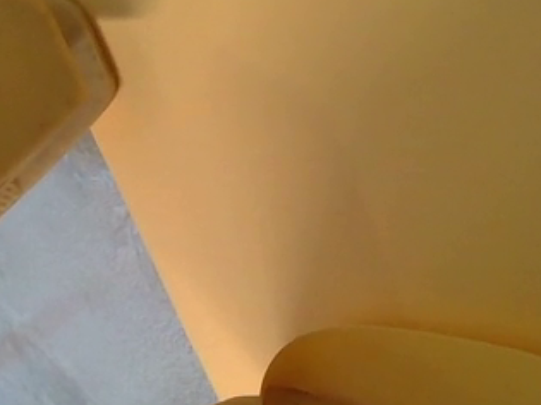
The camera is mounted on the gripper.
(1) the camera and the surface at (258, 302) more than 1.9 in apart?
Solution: Yes
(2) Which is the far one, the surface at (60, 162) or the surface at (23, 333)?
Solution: surface at (23, 333)
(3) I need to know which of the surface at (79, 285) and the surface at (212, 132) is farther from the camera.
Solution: surface at (79, 285)
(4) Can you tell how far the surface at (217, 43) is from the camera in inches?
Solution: 2.9
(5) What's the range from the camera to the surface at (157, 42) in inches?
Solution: 3.2
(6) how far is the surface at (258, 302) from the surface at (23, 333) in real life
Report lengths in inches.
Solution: 6.6
